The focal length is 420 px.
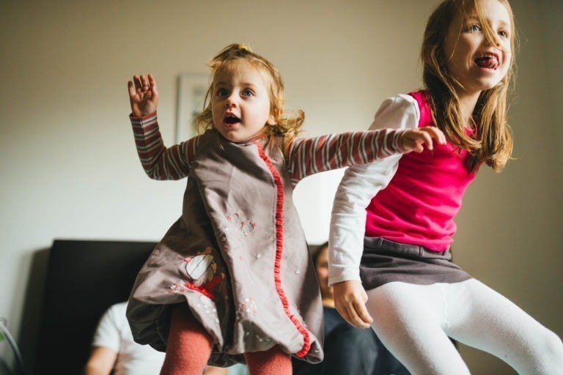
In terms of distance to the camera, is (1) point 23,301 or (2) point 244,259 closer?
(2) point 244,259

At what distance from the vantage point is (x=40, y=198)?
2312 millimetres

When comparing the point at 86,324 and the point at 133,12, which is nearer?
the point at 86,324

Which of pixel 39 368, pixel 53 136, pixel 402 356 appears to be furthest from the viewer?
pixel 53 136

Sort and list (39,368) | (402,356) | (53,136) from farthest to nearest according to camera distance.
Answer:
1. (53,136)
2. (39,368)
3. (402,356)

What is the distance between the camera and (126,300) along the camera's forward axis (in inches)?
81.1

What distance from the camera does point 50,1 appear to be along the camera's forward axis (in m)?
2.48

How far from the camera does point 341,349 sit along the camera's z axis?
4.04ft

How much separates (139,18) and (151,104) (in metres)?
1.93

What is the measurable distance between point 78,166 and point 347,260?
6.70ft

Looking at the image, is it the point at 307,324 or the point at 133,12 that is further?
the point at 133,12

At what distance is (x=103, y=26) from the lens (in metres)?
2.46

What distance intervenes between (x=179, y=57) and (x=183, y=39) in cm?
11

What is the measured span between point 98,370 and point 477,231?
1960 mm

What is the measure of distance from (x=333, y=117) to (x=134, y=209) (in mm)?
1217

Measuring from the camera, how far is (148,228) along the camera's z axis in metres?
2.28

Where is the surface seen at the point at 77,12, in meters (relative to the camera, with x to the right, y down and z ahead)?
(-1.20, -1.02, 2.46)

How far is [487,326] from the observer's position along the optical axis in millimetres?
776

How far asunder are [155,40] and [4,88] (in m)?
0.89

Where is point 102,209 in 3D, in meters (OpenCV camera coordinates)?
(-0.97, 0.12, 2.30)

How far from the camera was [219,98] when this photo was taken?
0.81 metres

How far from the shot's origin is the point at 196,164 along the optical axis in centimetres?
79

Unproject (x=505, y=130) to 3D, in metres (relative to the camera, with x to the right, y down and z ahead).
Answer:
(0.50, -0.13, 0.94)
